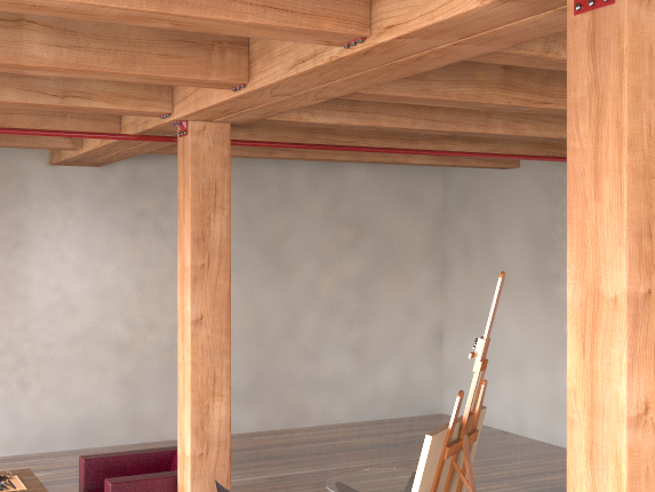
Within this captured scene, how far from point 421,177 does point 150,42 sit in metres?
8.03

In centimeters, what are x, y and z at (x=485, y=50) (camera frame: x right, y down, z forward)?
(68, -84, 434)

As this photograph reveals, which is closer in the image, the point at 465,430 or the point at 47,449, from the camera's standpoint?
the point at 465,430

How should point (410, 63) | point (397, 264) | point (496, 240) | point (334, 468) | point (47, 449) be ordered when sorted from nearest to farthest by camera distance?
1. point (410, 63)
2. point (334, 468)
3. point (47, 449)
4. point (496, 240)
5. point (397, 264)

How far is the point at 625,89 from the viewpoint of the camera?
118 inches

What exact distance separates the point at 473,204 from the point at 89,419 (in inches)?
204

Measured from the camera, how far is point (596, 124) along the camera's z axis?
123 inches

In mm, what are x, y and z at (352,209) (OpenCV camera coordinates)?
(321, -451, 12715)

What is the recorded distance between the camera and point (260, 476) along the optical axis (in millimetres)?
9858

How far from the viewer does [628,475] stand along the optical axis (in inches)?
118

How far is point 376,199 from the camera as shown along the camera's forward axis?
1285cm

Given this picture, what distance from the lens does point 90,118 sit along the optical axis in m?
8.19

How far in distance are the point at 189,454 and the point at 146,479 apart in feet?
1.44

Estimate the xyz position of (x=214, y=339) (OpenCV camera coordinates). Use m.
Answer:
(-0.77, 0.64, 7.07)

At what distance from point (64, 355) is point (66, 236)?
129 cm

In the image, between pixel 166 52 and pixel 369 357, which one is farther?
pixel 369 357

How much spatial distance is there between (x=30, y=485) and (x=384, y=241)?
648cm

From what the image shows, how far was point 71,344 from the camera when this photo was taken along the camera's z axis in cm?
1131

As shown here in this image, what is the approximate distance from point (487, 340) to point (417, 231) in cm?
923

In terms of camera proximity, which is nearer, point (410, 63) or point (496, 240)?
point (410, 63)

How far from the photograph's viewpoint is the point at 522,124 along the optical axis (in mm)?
8146

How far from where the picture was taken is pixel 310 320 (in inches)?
491

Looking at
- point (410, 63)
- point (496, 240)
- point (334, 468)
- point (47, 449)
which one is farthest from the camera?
point (496, 240)
